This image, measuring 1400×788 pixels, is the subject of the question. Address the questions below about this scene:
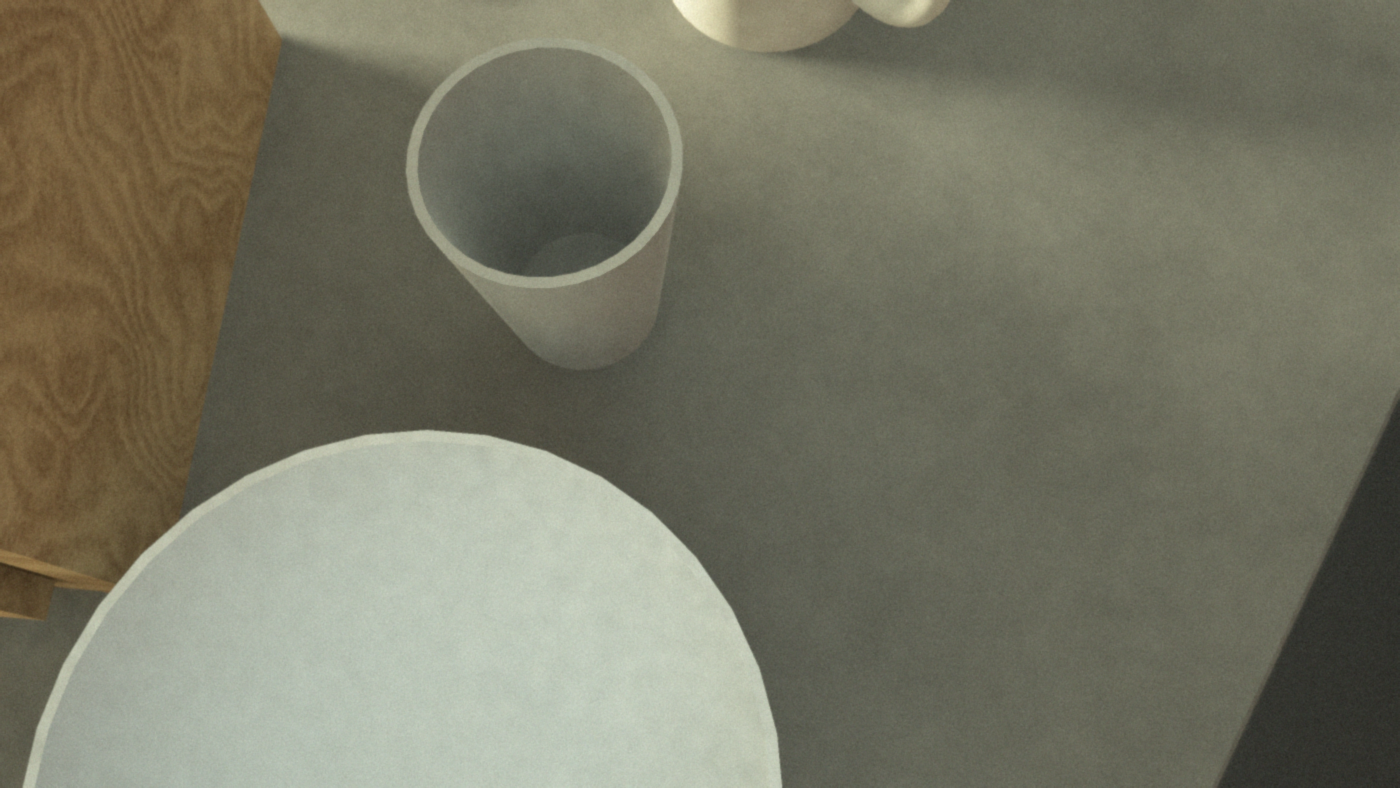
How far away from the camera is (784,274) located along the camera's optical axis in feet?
1.407

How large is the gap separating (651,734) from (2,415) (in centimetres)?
19.5

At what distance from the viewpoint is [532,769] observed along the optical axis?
1.245 ft

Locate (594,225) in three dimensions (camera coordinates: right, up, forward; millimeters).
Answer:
(-36, 57, 424)

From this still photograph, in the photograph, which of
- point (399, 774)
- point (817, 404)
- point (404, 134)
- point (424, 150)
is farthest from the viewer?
point (404, 134)

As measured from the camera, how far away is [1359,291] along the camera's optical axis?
424mm

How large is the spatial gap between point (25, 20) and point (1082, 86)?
1.094 ft

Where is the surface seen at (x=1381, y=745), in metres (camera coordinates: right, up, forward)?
(0.566, -0.292, 1.040)

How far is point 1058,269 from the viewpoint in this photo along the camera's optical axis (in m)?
0.428

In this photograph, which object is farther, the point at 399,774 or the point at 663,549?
the point at 399,774

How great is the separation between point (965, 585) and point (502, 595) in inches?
5.73

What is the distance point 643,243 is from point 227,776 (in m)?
0.201

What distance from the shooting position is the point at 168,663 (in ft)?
1.161

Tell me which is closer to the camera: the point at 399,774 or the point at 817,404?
the point at 399,774

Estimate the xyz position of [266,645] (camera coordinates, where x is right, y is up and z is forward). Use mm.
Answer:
(-129, -75, 374)

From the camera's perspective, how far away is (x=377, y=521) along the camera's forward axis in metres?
0.371

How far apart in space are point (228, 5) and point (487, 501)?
7.46 inches

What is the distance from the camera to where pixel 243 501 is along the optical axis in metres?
0.340

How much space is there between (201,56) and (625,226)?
14.4 centimetres

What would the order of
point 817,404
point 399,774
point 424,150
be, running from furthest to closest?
point 817,404
point 399,774
point 424,150

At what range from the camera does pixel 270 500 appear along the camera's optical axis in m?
0.348

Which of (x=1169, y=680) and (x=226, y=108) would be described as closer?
(x=1169, y=680)

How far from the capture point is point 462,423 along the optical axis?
16.35 inches
